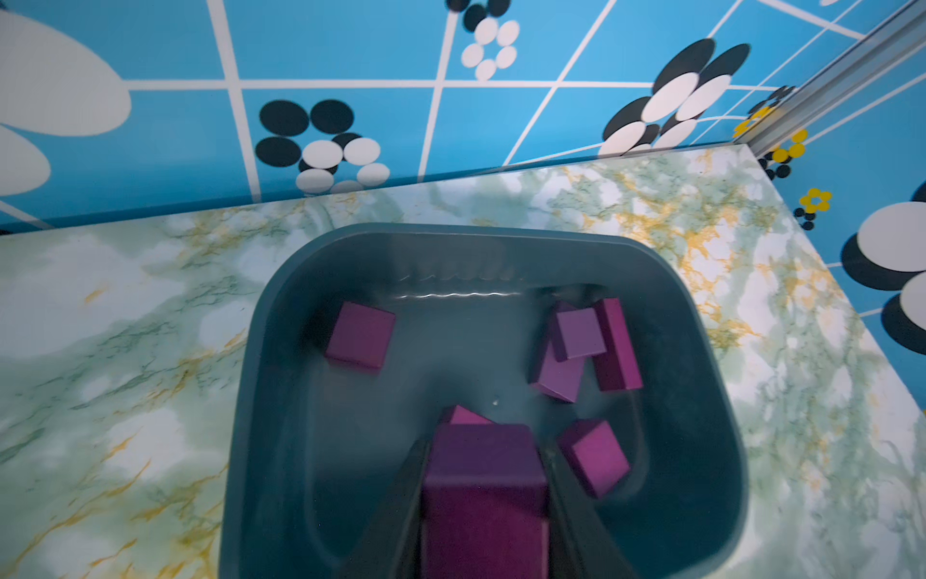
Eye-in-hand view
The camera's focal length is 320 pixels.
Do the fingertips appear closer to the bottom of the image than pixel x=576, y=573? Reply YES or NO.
NO.
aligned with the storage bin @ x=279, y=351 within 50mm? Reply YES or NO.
NO.
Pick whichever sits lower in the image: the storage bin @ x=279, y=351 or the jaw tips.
The jaw tips.
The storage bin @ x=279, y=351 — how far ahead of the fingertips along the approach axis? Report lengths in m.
0.05
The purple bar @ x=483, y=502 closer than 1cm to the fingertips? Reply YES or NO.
NO.
